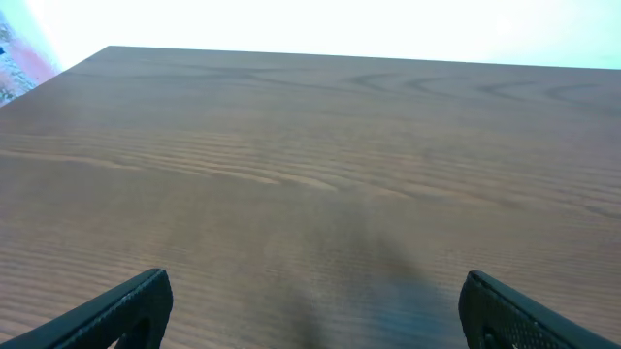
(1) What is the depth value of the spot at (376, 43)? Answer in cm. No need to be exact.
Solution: 58
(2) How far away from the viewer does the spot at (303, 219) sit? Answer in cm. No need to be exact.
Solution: 30
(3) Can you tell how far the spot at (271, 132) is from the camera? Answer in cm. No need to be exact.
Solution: 40
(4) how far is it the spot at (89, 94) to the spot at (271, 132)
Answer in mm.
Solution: 320
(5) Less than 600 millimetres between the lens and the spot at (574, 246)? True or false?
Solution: True
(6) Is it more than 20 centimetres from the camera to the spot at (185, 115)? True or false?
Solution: True
